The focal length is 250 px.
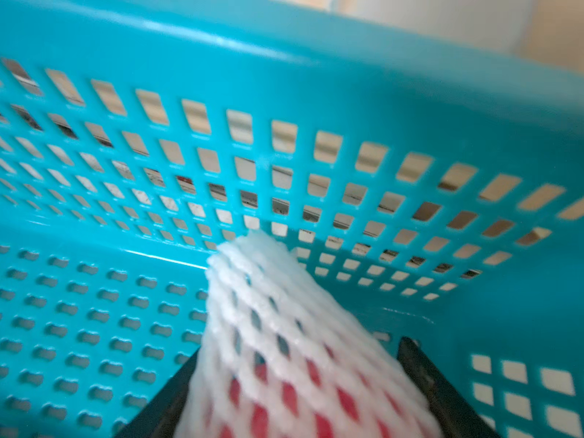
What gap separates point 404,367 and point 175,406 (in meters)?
0.076

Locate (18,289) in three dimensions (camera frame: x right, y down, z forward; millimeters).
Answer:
(-131, 31, 125)

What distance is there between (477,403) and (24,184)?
211 millimetres

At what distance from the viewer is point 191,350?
11.8 cm

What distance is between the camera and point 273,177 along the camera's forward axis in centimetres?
7.3

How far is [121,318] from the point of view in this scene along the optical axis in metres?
0.122

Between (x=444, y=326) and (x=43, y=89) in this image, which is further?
(x=444, y=326)

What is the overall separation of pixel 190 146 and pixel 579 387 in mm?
139

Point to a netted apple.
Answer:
(290, 379)

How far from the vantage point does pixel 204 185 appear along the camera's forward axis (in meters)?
0.083

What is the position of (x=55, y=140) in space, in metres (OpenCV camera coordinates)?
(-0.073, -0.023, 0.080)

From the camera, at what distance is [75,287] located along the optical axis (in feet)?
0.420

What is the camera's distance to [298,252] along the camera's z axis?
0.346 feet

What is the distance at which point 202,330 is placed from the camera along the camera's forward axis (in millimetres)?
121

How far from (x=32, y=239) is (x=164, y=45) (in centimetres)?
14.3

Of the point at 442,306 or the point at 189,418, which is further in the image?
the point at 442,306

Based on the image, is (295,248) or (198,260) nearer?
(295,248)

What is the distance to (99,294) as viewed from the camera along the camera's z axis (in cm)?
12.6
